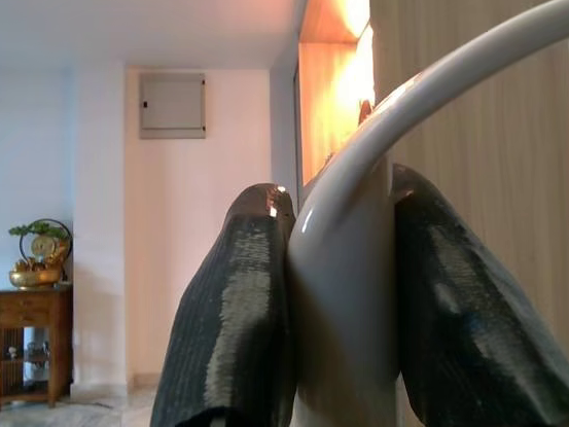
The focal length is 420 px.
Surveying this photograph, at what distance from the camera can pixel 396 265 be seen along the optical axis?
70mm

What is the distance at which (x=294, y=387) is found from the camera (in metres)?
0.07

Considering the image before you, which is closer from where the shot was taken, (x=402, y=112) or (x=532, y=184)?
(x=402, y=112)

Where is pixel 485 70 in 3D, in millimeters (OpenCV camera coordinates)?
(30, -21, 62)

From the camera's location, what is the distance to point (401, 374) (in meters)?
0.07

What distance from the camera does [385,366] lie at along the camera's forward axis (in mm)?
71

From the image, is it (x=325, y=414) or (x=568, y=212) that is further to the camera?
(x=568, y=212)

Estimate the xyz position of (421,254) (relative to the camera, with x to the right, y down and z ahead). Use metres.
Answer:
(0.021, 0.006, 0.065)

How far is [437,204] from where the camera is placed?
0.232ft

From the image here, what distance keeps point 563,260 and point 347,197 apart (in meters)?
1.00

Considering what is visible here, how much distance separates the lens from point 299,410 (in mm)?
74

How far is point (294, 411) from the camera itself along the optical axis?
7.4cm

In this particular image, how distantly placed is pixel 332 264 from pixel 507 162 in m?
0.95

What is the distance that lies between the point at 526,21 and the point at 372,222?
39mm

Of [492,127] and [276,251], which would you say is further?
[492,127]

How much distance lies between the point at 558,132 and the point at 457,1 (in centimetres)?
35.7

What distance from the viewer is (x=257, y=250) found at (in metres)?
0.06

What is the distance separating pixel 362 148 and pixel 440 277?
22 mm

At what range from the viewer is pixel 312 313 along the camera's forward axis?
0.222 ft

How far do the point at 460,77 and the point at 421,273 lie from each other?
0.095ft

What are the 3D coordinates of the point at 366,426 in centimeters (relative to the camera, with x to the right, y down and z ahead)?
(1.4, 3.6, 7.2)
